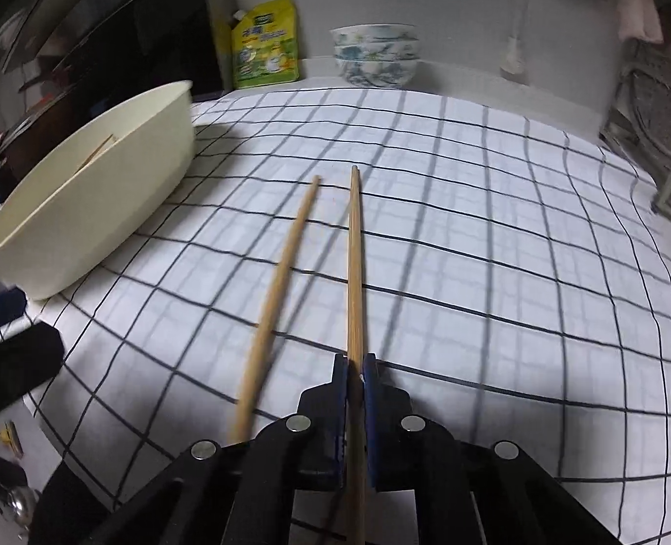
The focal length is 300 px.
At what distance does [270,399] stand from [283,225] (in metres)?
0.11

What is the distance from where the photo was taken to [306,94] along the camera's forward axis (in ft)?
1.10

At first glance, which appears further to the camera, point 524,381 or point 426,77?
point 426,77

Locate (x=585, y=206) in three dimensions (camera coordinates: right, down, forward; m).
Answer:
(0.218, -0.064, 0.191)

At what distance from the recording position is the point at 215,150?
0.927 feet

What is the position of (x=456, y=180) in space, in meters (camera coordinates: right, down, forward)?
(0.094, -0.074, 0.214)

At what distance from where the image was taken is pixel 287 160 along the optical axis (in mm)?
248

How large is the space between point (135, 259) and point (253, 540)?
20.9 cm

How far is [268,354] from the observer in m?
0.14

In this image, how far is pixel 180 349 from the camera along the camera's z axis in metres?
0.14

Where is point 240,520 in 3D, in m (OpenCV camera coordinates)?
(-0.019, 0.047, 0.041)

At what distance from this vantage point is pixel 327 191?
21.0 centimetres

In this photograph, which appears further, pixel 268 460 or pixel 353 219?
pixel 353 219

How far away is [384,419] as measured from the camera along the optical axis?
0.08 m

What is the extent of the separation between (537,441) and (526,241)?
0.13m

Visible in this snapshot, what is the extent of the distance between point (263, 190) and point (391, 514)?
21.8 centimetres

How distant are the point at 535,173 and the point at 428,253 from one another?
0.17 metres

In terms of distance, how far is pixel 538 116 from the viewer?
347 millimetres

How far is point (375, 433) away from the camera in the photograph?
7.3 cm

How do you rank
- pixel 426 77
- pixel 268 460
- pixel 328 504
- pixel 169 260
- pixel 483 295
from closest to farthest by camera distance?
pixel 268 460
pixel 328 504
pixel 483 295
pixel 169 260
pixel 426 77

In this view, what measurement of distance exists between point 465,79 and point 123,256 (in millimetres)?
508

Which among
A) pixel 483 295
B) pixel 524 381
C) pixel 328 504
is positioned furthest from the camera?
pixel 483 295
